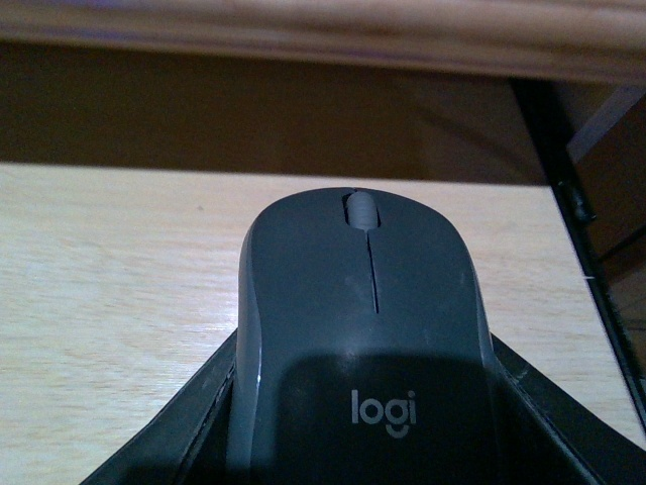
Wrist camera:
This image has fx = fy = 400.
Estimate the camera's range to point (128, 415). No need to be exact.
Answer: Roughly 5 inches from the viewpoint.
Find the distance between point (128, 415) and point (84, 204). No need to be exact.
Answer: About 3 inches apart.
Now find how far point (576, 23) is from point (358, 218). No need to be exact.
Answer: Around 3 inches, point to point.
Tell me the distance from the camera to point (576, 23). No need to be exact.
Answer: The camera is 4 inches from point (576, 23).
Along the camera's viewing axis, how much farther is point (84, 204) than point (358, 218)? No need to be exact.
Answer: It's 2 inches farther away.
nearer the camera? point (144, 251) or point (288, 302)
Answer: I'd say point (288, 302).
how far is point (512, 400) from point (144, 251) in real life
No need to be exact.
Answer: About 5 inches apart.
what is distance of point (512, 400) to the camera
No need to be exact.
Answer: Looks like 3 inches.
